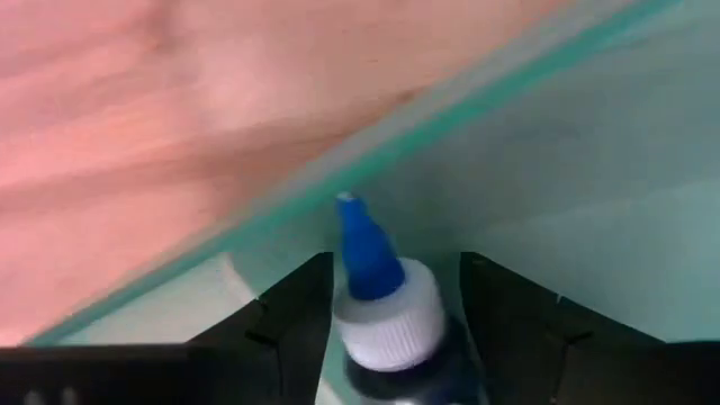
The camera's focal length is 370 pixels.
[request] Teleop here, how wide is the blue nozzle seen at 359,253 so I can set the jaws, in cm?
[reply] About 1.3 cm.
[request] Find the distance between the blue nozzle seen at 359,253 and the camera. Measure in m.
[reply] About 0.096 m.
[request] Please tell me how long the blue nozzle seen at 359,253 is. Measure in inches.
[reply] About 1.0 in.
